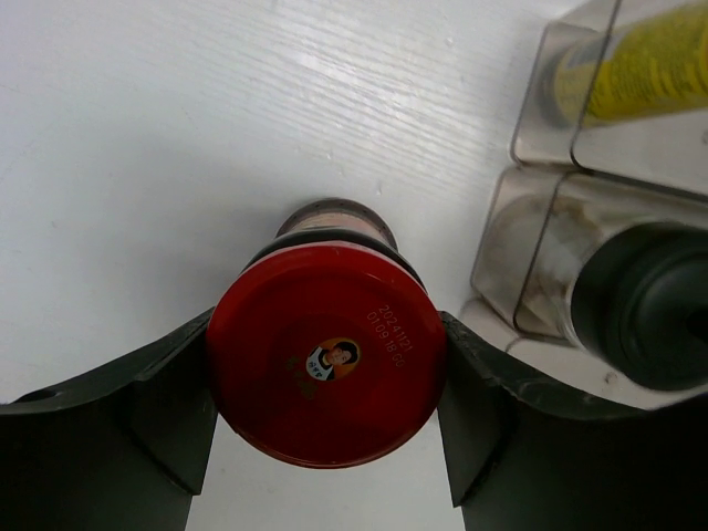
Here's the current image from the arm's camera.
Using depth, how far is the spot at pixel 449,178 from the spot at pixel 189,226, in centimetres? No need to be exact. 15 centimetres.
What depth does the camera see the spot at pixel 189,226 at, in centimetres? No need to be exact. 24 centimetres.
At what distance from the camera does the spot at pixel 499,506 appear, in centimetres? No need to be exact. 8 centimetres.
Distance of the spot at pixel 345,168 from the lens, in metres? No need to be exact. 0.24 metres.
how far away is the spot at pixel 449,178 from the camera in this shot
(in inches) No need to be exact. 10 inches.
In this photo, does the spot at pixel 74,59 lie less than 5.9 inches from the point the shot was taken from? No.
